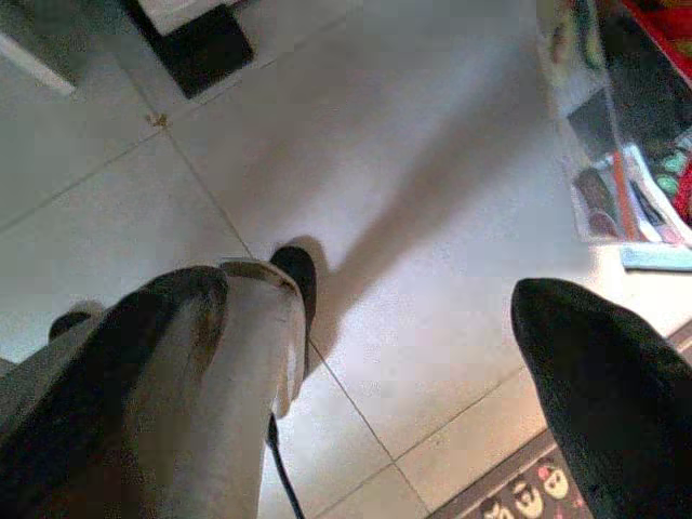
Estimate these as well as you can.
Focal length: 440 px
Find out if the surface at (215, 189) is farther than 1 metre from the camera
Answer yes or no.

no

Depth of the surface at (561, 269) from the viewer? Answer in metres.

0.647 metres

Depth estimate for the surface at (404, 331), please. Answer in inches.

25.1 inches

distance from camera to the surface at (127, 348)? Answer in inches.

2.6 inches

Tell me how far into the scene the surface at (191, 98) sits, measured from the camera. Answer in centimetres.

58.3 centimetres

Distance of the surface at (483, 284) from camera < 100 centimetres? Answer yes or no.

yes

